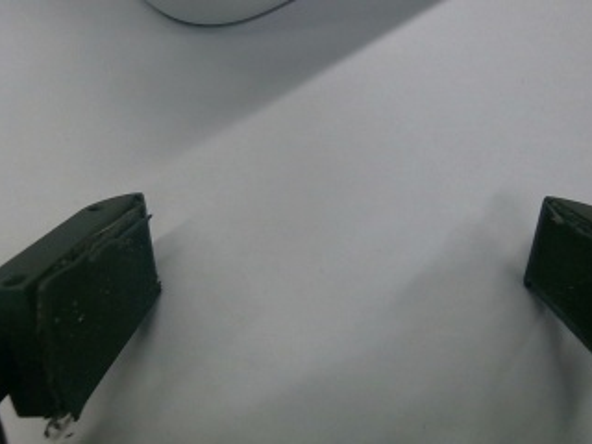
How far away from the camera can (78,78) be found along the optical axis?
0.12 m

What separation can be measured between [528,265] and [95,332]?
0.09 meters

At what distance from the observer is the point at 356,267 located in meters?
0.10

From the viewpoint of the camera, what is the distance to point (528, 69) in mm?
123

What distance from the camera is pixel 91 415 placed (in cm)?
8.7

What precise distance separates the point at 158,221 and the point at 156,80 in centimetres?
4.7

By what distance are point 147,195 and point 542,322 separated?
0.10 meters

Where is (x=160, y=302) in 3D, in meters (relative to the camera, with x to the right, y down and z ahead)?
(-0.032, 0.019, 0.096)

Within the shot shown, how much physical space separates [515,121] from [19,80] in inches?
5.86

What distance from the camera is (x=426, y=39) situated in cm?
12.8

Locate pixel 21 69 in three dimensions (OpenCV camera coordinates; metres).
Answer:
(-0.084, -0.047, 0.126)

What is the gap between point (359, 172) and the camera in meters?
0.11

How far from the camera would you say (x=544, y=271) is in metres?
0.08

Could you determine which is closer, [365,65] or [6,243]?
[6,243]

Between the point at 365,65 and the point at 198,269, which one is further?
the point at 365,65

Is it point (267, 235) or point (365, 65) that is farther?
point (365, 65)

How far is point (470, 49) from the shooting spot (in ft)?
0.41

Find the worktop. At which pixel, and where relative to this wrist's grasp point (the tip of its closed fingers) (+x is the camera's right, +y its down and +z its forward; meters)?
(367,167), offset (0.005, -0.017, -0.001)
